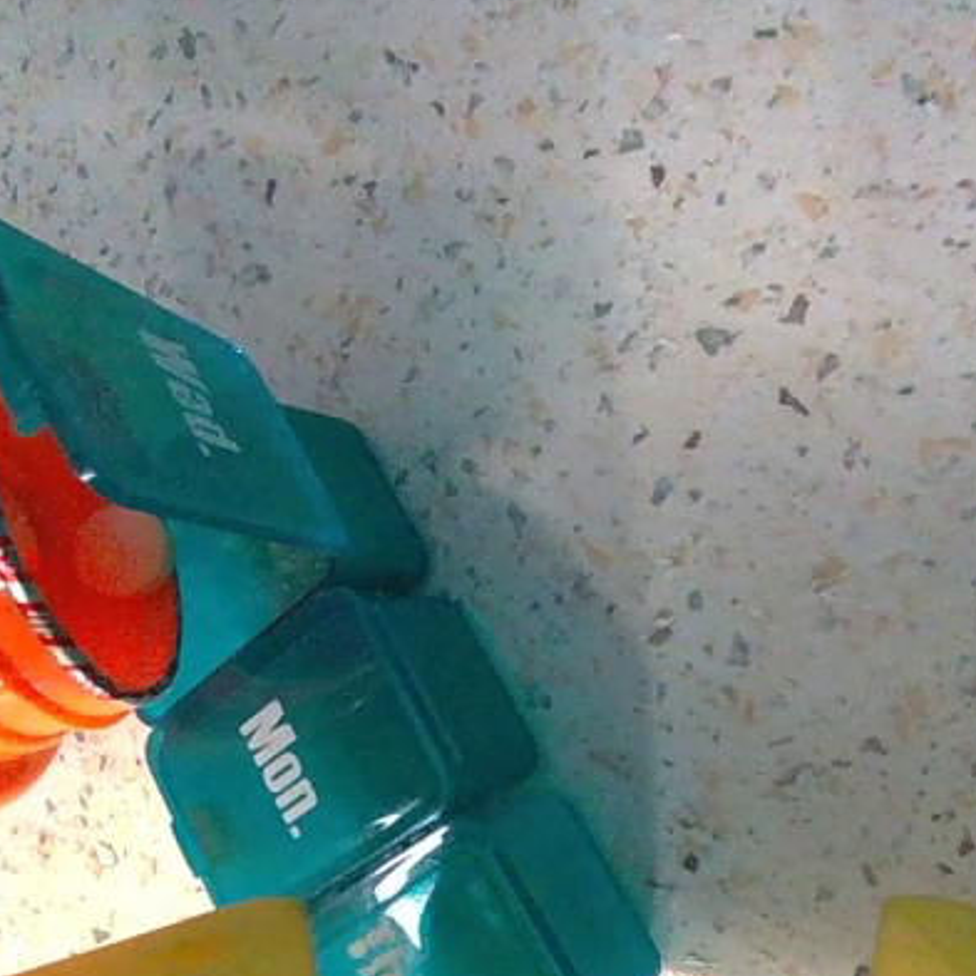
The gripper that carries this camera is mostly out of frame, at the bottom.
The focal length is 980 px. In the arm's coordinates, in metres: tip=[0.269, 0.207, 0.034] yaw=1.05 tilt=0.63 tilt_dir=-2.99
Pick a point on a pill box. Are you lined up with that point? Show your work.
Pill box: at (348, 758)
Going straight down, the gripper lands at: (676, 880)
Error right in the image ≈ -0.030 m
Error up in the image ≈ 0.016 m
Image right, in the arm's axes = (cos(yaw), sin(yaw)) = (cos(1.05), sin(1.05)) = (0.498, 0.867)
Image up, in the arm's axes = (-sin(yaw), cos(yaw)) = (-0.867, 0.498)
Move = error right * image right + error up * image up = -0.030 * (0.498, 0.867) + 0.016 * (-0.867, 0.498) = (-0.029, -0.018) m
Goal = tip + move = (0.269, 0.207) + (-0.029, -0.018) = (0.240, 0.189) m
Distance to move = sqrt((-0.029)^2 + (-0.018)^2) = 0.034 m
Lined up (within 0.02 m)? 0.034 >= 0.02, so no
